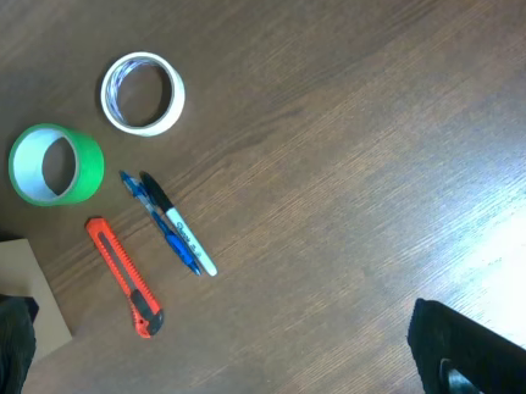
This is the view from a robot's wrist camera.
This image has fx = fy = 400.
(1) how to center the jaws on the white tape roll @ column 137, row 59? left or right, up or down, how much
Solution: left 10.1 centimetres / up 0.3 centimetres
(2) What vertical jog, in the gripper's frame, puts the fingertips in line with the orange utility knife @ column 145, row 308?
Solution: down 24.9 centimetres
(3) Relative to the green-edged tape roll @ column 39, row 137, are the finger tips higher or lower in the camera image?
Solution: lower
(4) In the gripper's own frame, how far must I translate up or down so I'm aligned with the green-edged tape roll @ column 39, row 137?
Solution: down 7.8 centimetres
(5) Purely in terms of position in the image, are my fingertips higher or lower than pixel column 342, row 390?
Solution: higher
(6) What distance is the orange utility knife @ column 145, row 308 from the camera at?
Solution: 44.1 centimetres
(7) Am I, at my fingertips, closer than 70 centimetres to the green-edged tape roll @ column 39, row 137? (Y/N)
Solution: Y
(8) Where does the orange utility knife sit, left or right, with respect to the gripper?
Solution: left
